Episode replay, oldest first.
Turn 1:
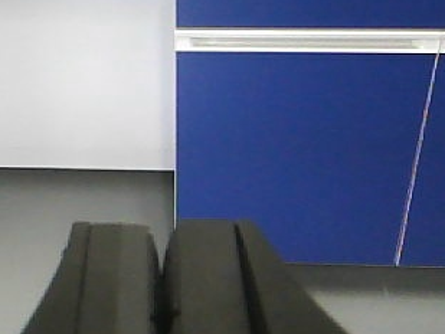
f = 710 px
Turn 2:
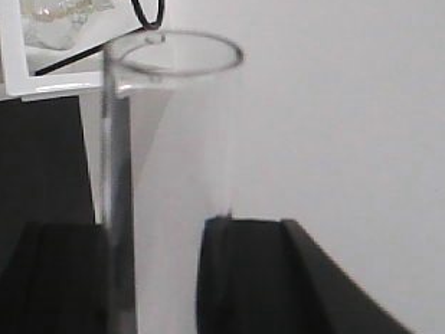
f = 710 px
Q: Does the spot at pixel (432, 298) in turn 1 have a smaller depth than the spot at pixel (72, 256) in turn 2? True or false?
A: false
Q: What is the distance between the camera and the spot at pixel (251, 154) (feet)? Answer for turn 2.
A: 2.3 feet
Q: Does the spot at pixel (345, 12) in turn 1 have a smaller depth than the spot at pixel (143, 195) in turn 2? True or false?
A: false
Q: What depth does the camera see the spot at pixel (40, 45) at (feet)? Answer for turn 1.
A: 4.7 feet
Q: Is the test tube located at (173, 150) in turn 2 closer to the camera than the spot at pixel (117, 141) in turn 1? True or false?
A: true
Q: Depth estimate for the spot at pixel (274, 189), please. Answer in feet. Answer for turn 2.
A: 2.3 feet
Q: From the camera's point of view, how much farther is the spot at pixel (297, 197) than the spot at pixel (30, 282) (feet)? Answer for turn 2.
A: 1.9 feet
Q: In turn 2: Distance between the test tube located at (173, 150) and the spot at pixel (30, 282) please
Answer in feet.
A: 0.1 feet
